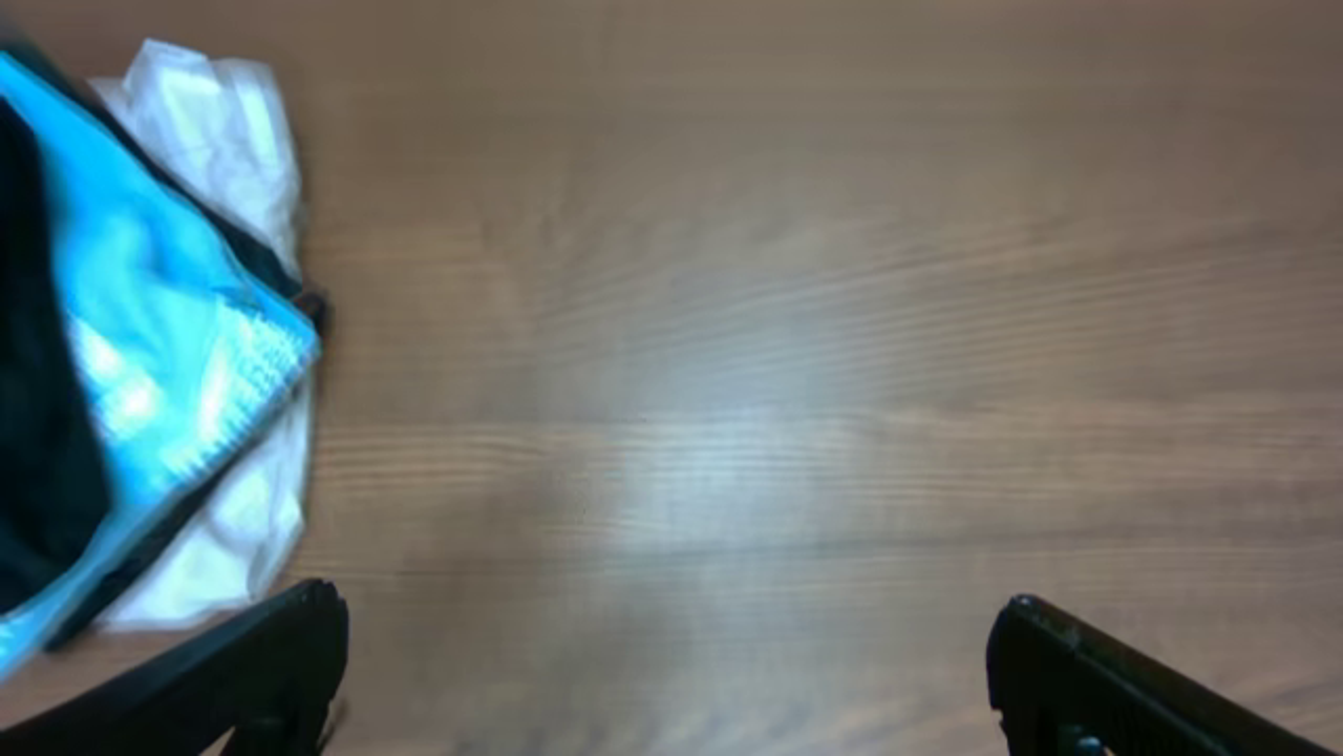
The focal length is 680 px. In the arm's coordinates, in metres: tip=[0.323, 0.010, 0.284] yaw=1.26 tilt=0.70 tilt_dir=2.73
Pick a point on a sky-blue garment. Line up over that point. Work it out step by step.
Sky-blue garment: pixel (158, 358)
Where the gripper would land: (621, 566)
Offset right in the image: about -0.198 m
Offset up in the image: about 0.083 m
Image right, in the arm's axes = (cos(yaw), sin(yaw)) = (cos(1.26), sin(1.26)) = (0.306, 0.952)
Image up, in the arm's axes = (-sin(yaw), cos(yaw)) = (-0.952, 0.306)
Move = offset right * image right + offset up * image up = -0.198 * (0.306, 0.952) + 0.083 * (-0.952, 0.306) = (-0.140, -0.163) m
New position = tip + move = (0.323, 0.010) + (-0.140, -0.163) = (0.183, -0.153) m
Length of the move = sqrt((-0.140)^2 + (-0.163)^2) = 0.215 m
Lined up before the move (within 0.02 m)? 0.215 >= 0.02, so no
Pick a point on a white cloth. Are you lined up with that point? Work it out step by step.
White cloth: pixel (221, 127)
Where the gripper would land: (621, 566)
Offset right in the image: about -0.210 m
Offset up in the image: about 0.213 m
Image right, in the arm's axes = (cos(yaw), sin(yaw)) = (cos(1.26), sin(1.26)) = (0.306, 0.952)
Image up, in the arm's axes = (-sin(yaw), cos(yaw)) = (-0.952, 0.306)
Move = offset right * image right + offset up * image up = -0.210 * (0.306, 0.952) + 0.213 * (-0.952, 0.306) = (-0.267, -0.135) m
New position = tip + move = (0.323, 0.010) + (-0.267, -0.135) = (0.056, -0.125) m
Length of the move = sqrt((-0.267)^2 + (-0.135)^2) = 0.299 m
Lined up (within 0.02 m)? 0.299 >= 0.02, so no
